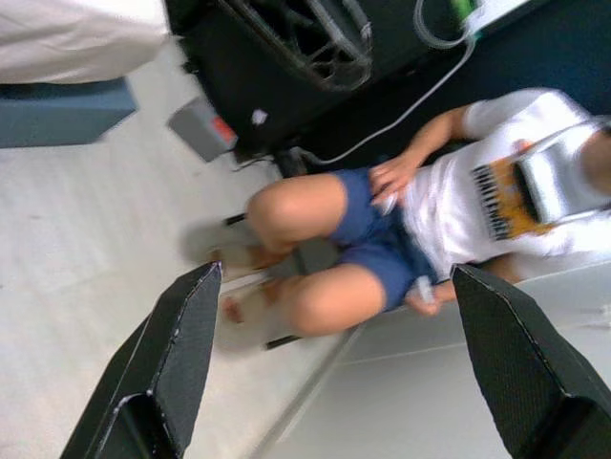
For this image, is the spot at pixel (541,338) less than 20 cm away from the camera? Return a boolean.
true
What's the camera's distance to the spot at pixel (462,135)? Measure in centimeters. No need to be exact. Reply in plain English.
From where the picture was taken, the spot at pixel (462,135) is about 103 cm away.
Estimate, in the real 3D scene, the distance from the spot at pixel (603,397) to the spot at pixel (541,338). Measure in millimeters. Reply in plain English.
In the real scene, the spot at pixel (603,397) and the spot at pixel (541,338) are separated by 13 mm, point to point.
